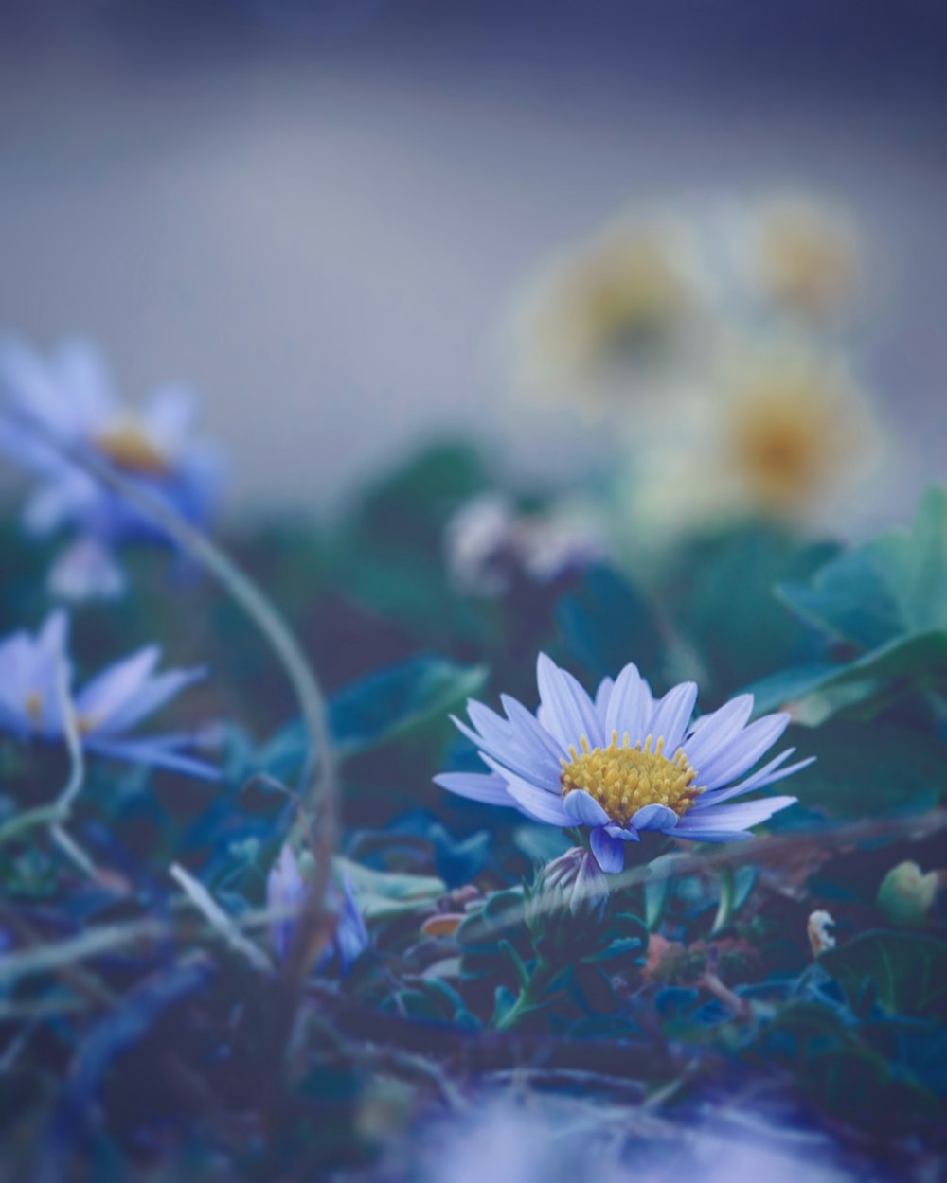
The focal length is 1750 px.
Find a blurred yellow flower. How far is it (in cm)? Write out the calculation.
Pixel: (612, 315)
Edge pixels: (527, 388), (692, 246)
Size in pixels = √((692 − 527)² + (388 − 246)²) = 218 px
Actual size ≈ 4.2 cm
Distance from the camera = focal length × actual size / size in pixels = 1750 × 4.2 / 218 = 33.7 cm
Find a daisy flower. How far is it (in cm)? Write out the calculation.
Pixel: (623, 761)
Edge pixels: (435, 779), (804, 765)
Size in pixels = √((804 − 435)² + (779 − 765)²) = 369 px
Actual size ≈ 3.3 cm
Distance from the camera = focal length × actual size / size in pixels = 1750 × 3.3 / 369 = 15.7 cm
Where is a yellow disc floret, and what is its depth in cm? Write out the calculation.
Pixel: (630, 777)
Edge pixels: (562, 768), (702, 790)
Size in pixels = √((702 − 562)² + (790 − 768)²) = 142 px
Actual size ≈ 1.3 cm
Distance from the camera = focal length × actual size / size in pixels = 1750 × 1.3 / 142 = 16.0 cm
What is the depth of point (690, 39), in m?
0.450
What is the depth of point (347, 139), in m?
0.455
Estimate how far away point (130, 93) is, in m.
0.448
